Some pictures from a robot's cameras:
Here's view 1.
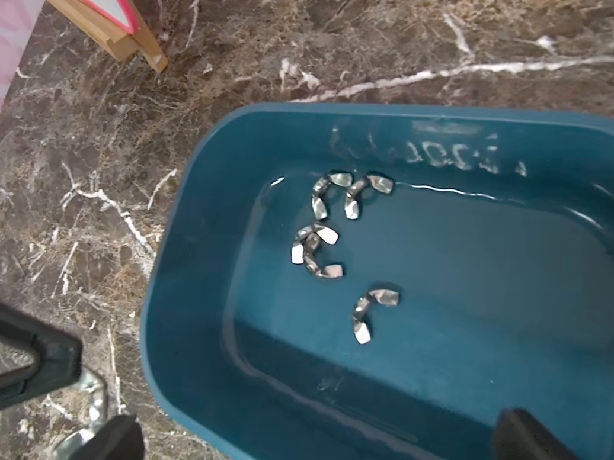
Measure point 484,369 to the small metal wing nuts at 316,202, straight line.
Somewhere around 131 millimeters.
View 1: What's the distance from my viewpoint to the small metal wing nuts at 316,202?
262 millimeters from the camera.
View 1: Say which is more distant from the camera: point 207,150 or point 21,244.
Point 21,244 sits farther back.
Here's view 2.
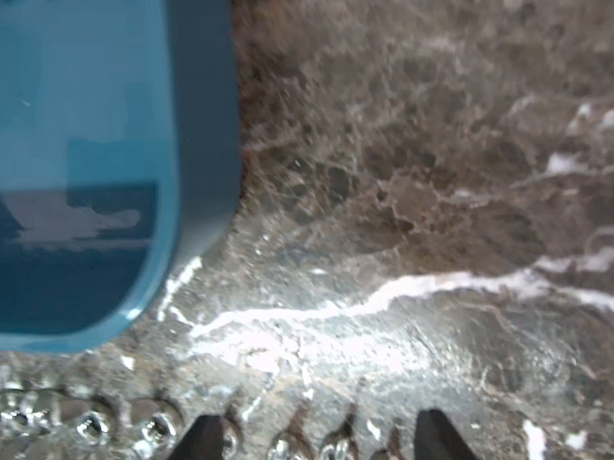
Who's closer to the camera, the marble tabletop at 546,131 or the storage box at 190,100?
the storage box
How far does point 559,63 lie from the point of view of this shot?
The depth is 128 millimeters.
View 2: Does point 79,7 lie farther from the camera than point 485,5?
Yes
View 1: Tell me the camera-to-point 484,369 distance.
Somewhere near 202 millimeters.
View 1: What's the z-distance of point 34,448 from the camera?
It's 353 millimeters away.
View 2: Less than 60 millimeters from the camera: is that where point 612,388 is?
No
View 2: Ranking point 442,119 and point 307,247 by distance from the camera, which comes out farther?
My answer is point 307,247.
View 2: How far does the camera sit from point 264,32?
Its depth is about 152 millimeters.
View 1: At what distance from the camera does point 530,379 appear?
192 millimeters from the camera.
